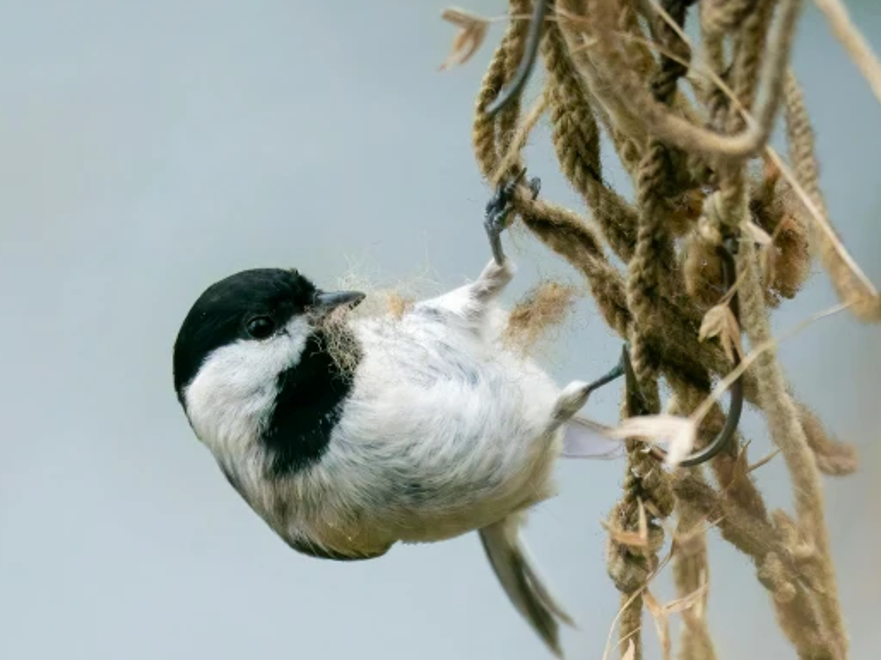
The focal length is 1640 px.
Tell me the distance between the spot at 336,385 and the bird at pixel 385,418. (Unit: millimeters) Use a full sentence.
The distance of the spot at 336,385 from the bird at pixel 385,418 is about 15 mm.
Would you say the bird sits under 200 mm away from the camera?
no
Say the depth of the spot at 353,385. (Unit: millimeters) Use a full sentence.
Relative to the camera, the spot at 353,385 sits at a depth of 309 mm.
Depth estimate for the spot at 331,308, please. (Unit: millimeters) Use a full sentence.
The camera is separated from the spot at 331,308 by 321 mm.
